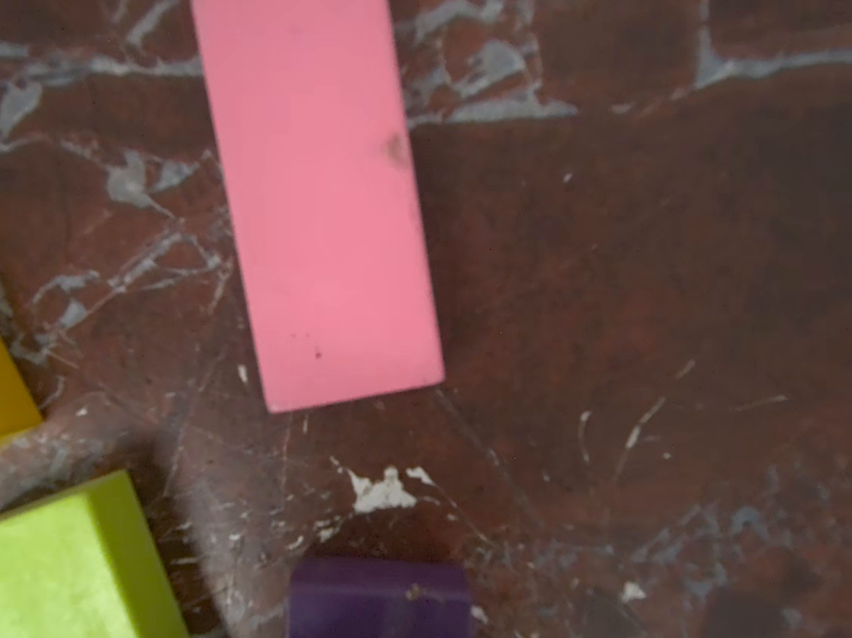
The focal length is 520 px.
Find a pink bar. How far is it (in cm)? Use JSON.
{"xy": [293, 27], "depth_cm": 7.6}
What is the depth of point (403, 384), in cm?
8.1
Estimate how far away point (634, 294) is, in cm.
9.4
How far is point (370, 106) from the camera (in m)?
0.08
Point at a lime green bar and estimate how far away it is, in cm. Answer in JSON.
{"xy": [55, 582], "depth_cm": 8.5}
